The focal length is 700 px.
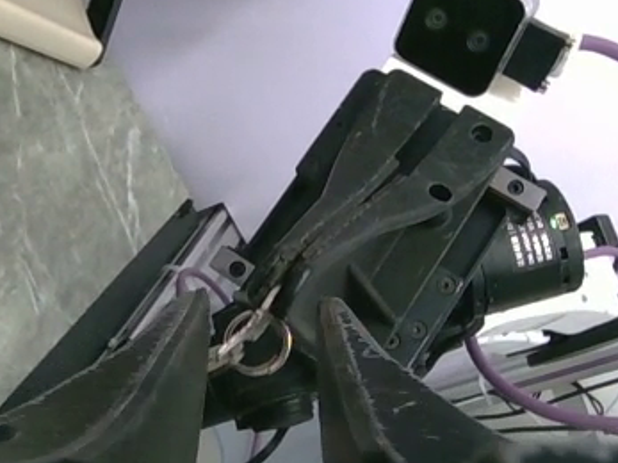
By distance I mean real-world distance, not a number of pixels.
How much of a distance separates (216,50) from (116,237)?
24.2 cm

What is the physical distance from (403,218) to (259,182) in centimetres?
55.5

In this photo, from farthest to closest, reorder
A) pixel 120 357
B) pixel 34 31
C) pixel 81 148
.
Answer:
pixel 81 148
pixel 34 31
pixel 120 357

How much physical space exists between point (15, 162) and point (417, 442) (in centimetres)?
45.6

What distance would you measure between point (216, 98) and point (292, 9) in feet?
0.39

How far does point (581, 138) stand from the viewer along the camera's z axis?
2.303 ft

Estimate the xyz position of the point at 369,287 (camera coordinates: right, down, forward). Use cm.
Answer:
(1.8, 1.7, 20.9)

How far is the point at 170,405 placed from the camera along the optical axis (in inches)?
3.94

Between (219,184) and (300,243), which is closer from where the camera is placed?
(300,243)

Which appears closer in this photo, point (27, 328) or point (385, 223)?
point (385, 223)

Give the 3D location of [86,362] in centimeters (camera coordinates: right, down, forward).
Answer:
(-15.0, 8.8, 46.6)

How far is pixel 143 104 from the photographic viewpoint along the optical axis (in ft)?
2.38

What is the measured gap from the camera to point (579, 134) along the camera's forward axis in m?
0.70

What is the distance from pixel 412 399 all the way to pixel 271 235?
16.5 centimetres

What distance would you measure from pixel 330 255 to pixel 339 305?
40mm

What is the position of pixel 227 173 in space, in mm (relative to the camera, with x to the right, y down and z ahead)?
(-88, -62, 749)

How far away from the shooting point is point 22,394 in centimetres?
40.3

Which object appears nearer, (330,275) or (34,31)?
(330,275)

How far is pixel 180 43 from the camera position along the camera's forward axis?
698mm

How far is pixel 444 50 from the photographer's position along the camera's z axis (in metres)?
0.27

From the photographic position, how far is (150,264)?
0.59 metres

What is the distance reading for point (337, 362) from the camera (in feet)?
0.34

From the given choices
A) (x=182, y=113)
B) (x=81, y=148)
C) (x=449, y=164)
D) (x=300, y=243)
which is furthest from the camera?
(x=182, y=113)
